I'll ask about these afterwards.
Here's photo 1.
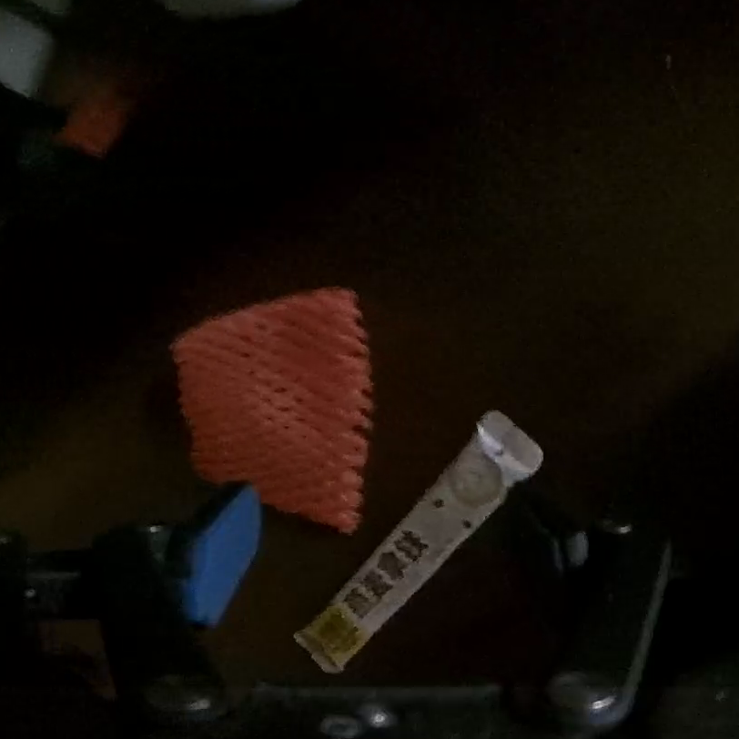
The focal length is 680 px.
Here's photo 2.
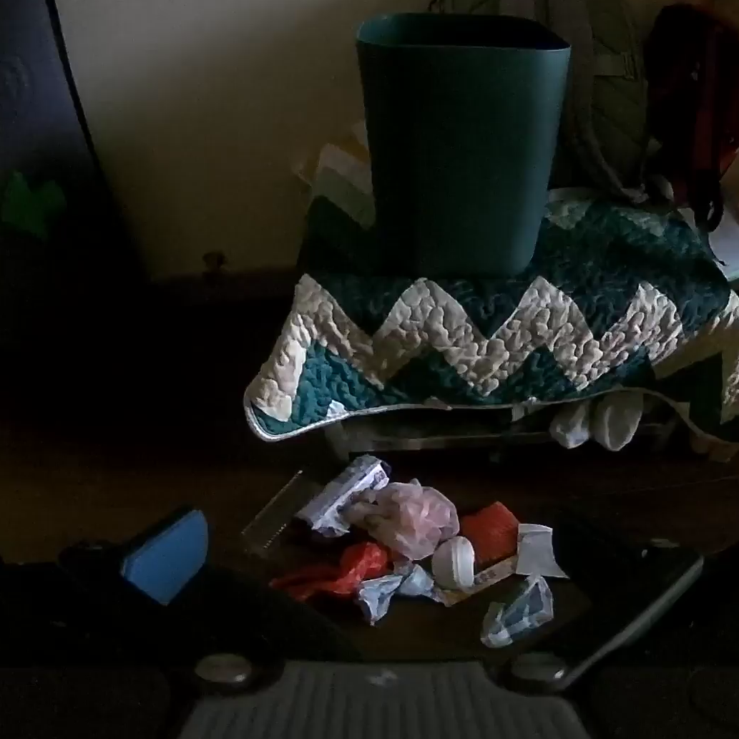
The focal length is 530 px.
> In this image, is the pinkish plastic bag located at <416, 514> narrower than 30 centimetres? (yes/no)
Yes.
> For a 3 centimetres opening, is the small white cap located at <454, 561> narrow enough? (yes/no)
No.
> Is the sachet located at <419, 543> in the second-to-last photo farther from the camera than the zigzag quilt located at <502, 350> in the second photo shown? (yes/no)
No.
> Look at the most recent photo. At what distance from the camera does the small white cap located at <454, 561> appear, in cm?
75.7 centimetres.
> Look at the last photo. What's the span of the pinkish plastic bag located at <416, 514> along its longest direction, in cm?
15.5 centimetres.
